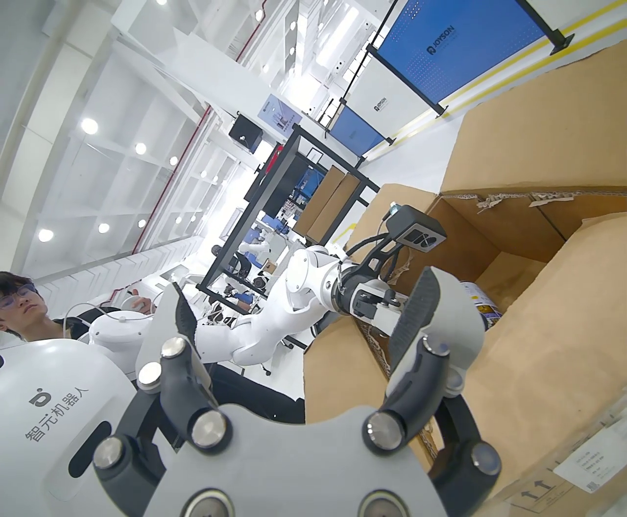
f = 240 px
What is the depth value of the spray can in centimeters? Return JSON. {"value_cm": 30.5}
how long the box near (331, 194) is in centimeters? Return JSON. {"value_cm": 29.8}
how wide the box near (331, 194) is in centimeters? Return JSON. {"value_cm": 12.8}
